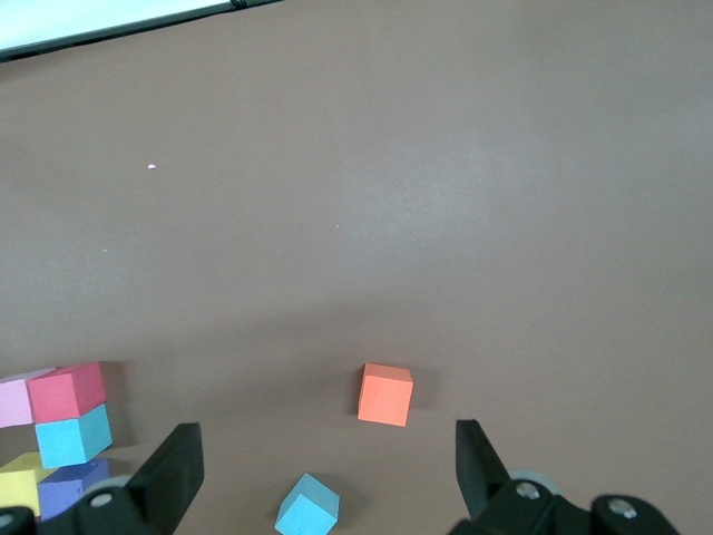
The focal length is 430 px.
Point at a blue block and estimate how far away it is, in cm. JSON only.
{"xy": [75, 440], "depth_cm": 55.8}
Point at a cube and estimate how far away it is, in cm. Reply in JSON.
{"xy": [387, 385], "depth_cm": 55.1}
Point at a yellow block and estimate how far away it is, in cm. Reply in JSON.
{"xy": [20, 476], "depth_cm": 57.1}
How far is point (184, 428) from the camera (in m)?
0.141
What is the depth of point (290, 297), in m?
0.606
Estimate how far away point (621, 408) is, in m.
0.604
